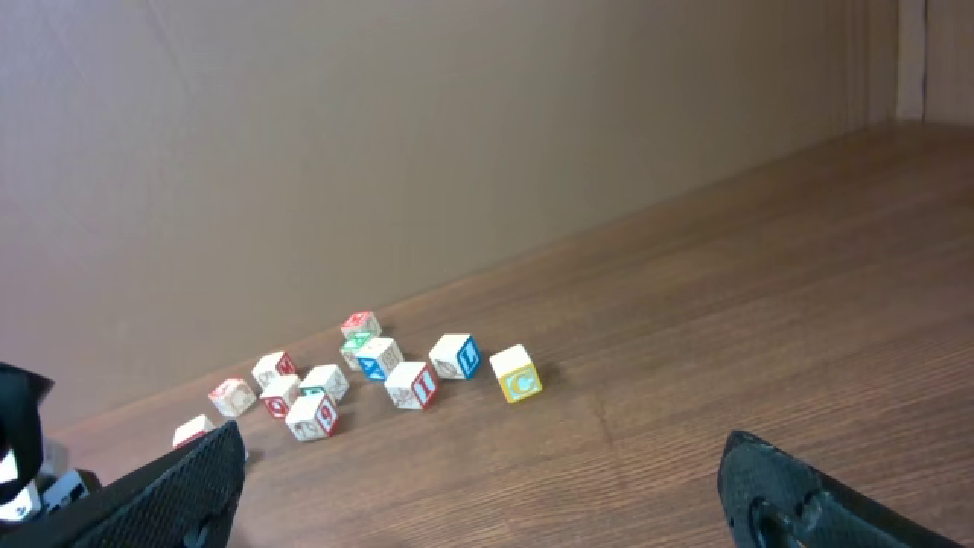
Suppose an object were set at the exact midpoint of the yellow-lettered cube near [515, 372] and the red-lettered cube near [279, 396]. Would it show up left of the yellow-lettered cube near [515, 372] in the image?
yes

If a visual-servo error is the red-lettered cube near [279, 396]'s pixel position minus the yellow-lettered cube near [515, 372]'s, does the x part of that error point right or left?
left

